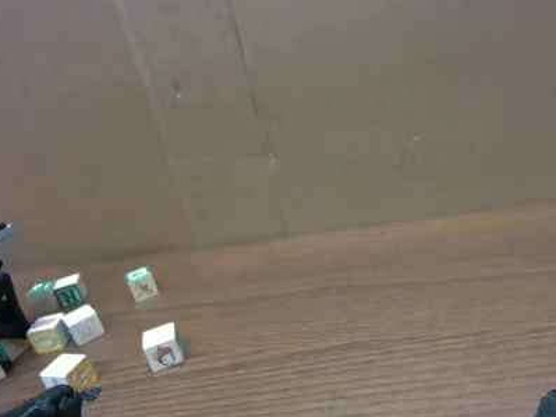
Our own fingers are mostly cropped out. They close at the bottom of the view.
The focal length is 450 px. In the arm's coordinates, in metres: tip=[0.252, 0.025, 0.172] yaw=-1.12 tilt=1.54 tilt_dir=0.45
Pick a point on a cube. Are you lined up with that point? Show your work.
Cube: at (162, 340)
Where the gripper would land if it went straight down: below the image
Error right in the image ~ -0.182 m
Error up in the image ~ 0.266 m
Image right, in the arm's axes = (cos(yaw), sin(yaw)) = (cos(-1.12), sin(-1.12)) = (0.436, -0.900)
Image up, in the arm's axes = (-sin(yaw), cos(yaw)) = (0.900, 0.436)
Move = error right * image right + error up * image up = -0.182 * (0.436, -0.900) + 0.266 * (0.900, 0.436) = (0.160, 0.280) m
Target = tip + move = (0.252, 0.025) + (0.160, 0.280) = (0.412, 0.305) m
Distance to move = sqrt(0.160**2 + 0.280**2) = 0.322 m
Lined up (within 0.02 m)? 0.322 >= 0.02, so no
